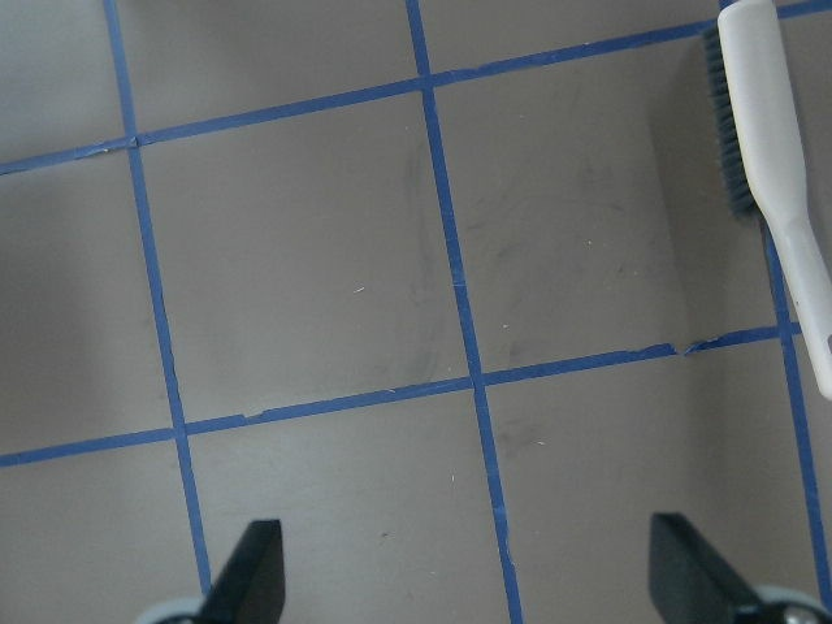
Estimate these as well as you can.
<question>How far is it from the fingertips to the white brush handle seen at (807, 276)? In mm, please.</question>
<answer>349 millimeters.</answer>
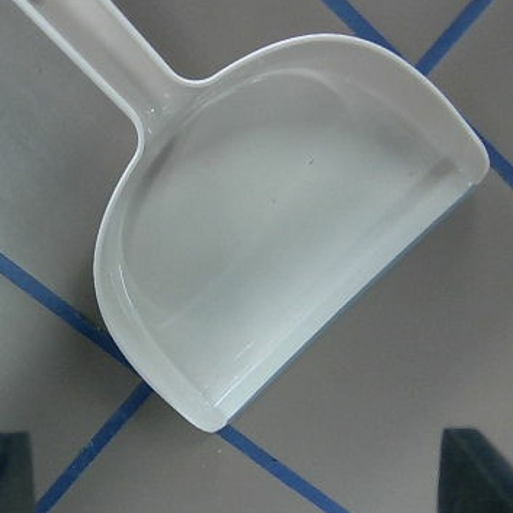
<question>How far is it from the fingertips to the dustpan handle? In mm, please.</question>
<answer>237 millimeters.</answer>
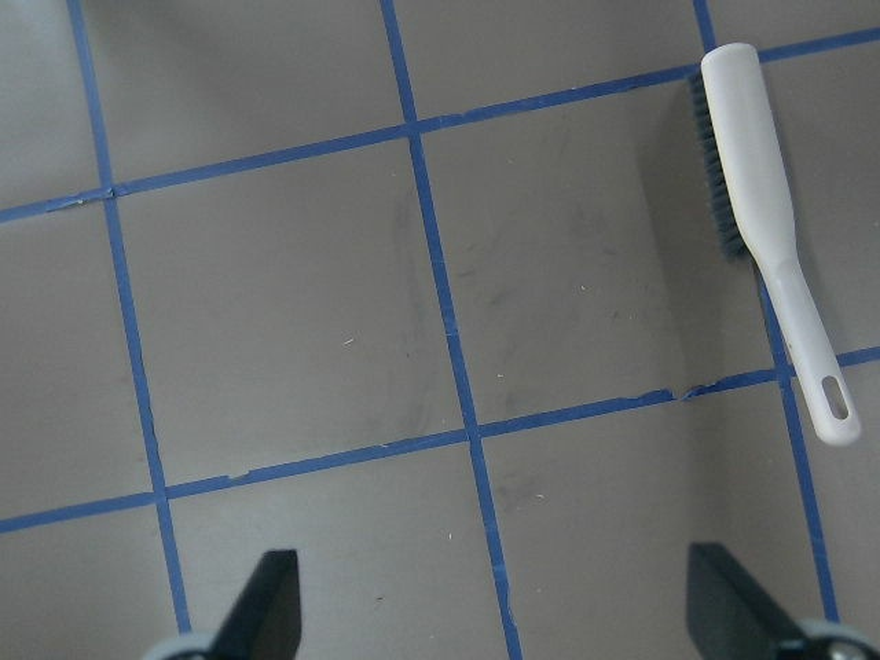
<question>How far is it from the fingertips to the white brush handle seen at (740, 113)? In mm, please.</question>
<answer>390 millimeters.</answer>
